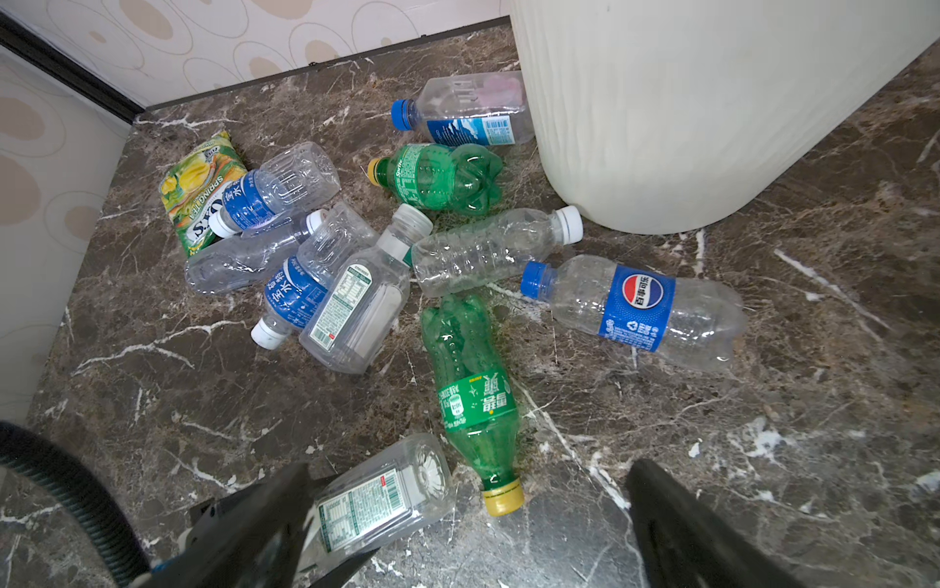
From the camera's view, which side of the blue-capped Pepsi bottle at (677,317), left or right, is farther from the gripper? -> Right
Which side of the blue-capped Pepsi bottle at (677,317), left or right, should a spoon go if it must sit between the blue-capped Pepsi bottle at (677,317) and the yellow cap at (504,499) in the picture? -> Left
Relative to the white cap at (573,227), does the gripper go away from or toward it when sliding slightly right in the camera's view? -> Toward
